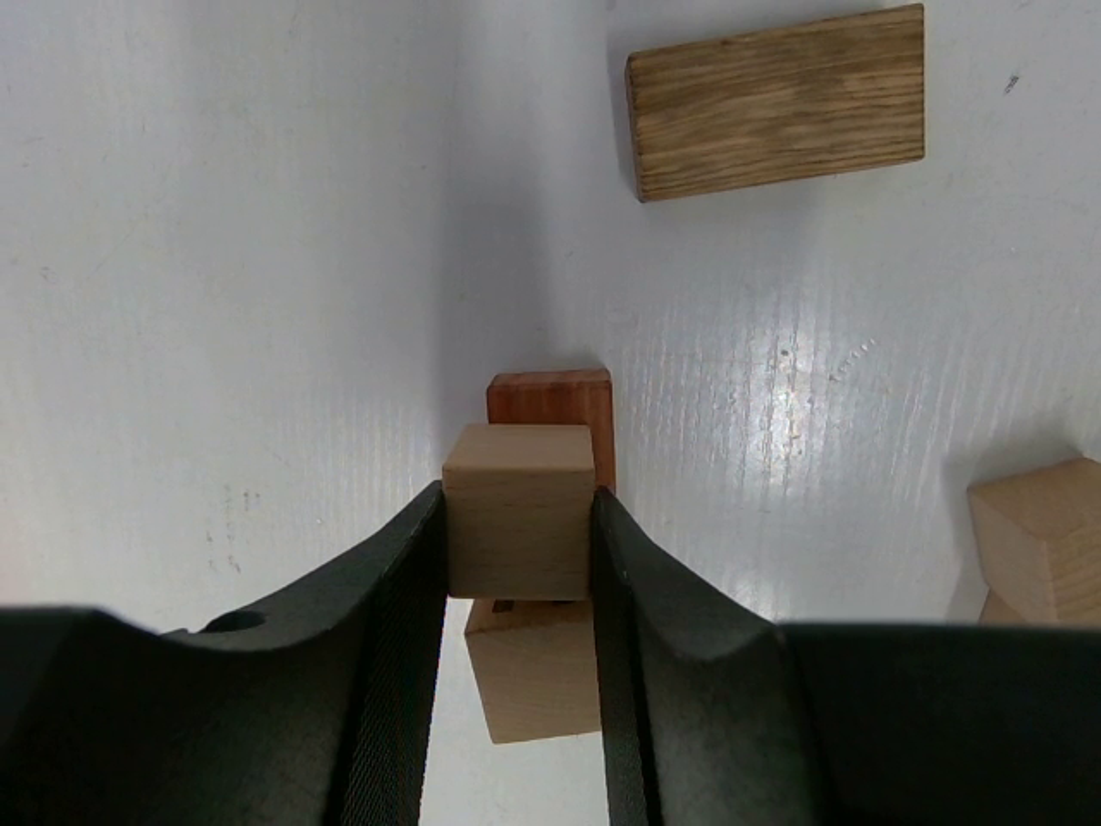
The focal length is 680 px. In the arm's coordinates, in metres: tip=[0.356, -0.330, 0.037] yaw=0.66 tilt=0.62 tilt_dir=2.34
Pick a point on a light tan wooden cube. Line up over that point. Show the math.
Light tan wooden cube: pixel (518, 480)
Spot straight below the gripper: (521, 497)
Gap right in the picture ≈ 0.002 m
Gap up in the picture ≈ 0.011 m
Picture right, in the arm's axes = (cos(yaw), sin(yaw)) = (cos(0.66), sin(0.66)) = (0.790, 0.613)
Picture up, in the arm's axes = (-sin(yaw), cos(yaw)) = (-0.613, 0.790)
Move = gap right × picture right + gap up × picture up = 0.002 × (0.790, 0.613) + 0.011 × (-0.613, 0.790) = (-0.005, 0.010) m
Goal = tip + move = (0.356, -0.330) + (-0.005, 0.010) = (0.351, -0.320) m
Length of the move = √((-0.005)² + 0.010²) = 0.011 m
Lined up before moving (within 0.02 m)? 0.011 < 0.02, so yes
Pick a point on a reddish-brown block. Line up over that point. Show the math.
Reddish-brown block: pixel (568, 396)
Spot straight below the gripper: (521, 497)
Gap right in the picture ≈ 0.010 m
Gap up in the picture ≈ 0.020 m
Picture right, in the arm's axes = (cos(yaw), sin(yaw)) = (cos(0.66), sin(0.66)) = (0.790, 0.613)
Picture up, in the arm's axes = (-sin(yaw), cos(yaw)) = (-0.613, 0.790)
Move = gap right × picture right + gap up × picture up = 0.010 × (0.790, 0.613) + 0.020 × (-0.613, 0.790) = (-0.004, 0.022) m
Goal = tip + move = (0.356, -0.330) + (-0.004, 0.022) = (0.352, -0.308) m
Length of the move = √((-0.004)² + 0.022²) = 0.022 m
Lined up before moving (within 0.02 m)? 0.022 ≥ 0.02, so no
